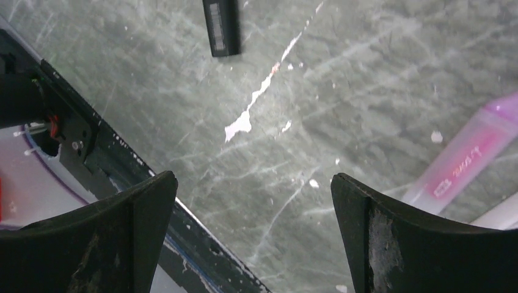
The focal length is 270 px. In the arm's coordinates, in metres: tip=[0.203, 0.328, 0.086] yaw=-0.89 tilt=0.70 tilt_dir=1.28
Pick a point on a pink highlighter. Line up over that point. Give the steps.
Pink highlighter: pixel (490, 130)
Spot straight below the gripper: (298, 141)
Gap right in the image ≈ 0.118 m
Gap up in the image ≈ 0.025 m
Image right, in the arm's axes = (cos(yaw), sin(yaw)) = (cos(-0.89), sin(-0.89)) = (0.629, -0.777)
Image up, in the arm's axes = (-sin(yaw), cos(yaw)) = (0.777, 0.629)
Move = gap right · image right + gap up · image up = 0.118 · (0.629, -0.777) + 0.025 · (0.777, 0.629) = (0.094, -0.076) m
Target = tip + move = (0.203, 0.328) + (0.094, -0.076) = (0.297, 0.252) m
Length of the move = √(0.094² + (-0.076)²) = 0.121 m
Lined up before the move (within 0.02 m)? 0.121 ≥ 0.02, so no
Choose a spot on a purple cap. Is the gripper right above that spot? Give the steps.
Purple cap: pixel (502, 106)
Spot straight below the gripper: (298, 141)
Gap right in the image ≈ 0.122 m
Gap up in the image ≈ 0.039 m
Image right, in the arm's axes = (cos(yaw), sin(yaw)) = (cos(-0.89), sin(-0.89)) = (0.629, -0.777)
Image up, in the arm's axes = (-sin(yaw), cos(yaw)) = (0.777, 0.629)
Move = gap right · image right + gap up · image up = 0.122 · (0.629, -0.777) + 0.039 · (0.777, 0.629) = (0.107, -0.070) m
Target = tip + move = (0.203, 0.328) + (0.107, -0.070) = (0.310, 0.258) m
Length of the move = √(0.107² + (-0.070)²) = 0.128 m
Lined up (within 0.02 m)? 0.128 ≥ 0.02, so no
